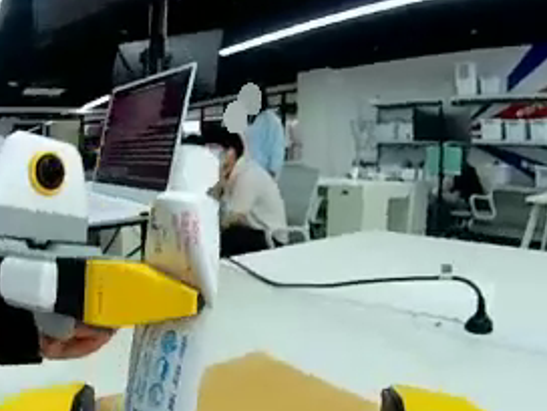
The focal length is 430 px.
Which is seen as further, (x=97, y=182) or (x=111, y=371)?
(x=97, y=182)

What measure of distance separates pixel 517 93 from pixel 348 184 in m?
2.771

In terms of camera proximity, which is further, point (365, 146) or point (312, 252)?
point (365, 146)

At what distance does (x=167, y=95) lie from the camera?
0.713m

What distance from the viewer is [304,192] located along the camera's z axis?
2.746 metres

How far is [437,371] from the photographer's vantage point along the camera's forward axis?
36.6cm

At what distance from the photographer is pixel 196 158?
0.166 meters

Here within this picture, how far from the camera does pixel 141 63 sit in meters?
1.880

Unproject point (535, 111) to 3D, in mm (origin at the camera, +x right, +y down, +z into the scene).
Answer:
(3167, -1092, 4301)

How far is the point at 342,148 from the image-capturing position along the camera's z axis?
6.041 m

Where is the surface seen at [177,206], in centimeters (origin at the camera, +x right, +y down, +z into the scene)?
(-3.6, 0.0, 15.8)

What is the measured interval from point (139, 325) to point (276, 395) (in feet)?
0.515

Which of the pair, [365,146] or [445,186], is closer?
[445,186]

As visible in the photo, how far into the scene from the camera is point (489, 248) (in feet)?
3.025

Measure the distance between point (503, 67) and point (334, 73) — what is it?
247.3 centimetres

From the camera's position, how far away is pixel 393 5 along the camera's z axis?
3.813 metres

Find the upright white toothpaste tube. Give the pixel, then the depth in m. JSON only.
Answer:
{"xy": [159, 389], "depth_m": 0.157}

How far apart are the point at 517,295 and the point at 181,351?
601 millimetres
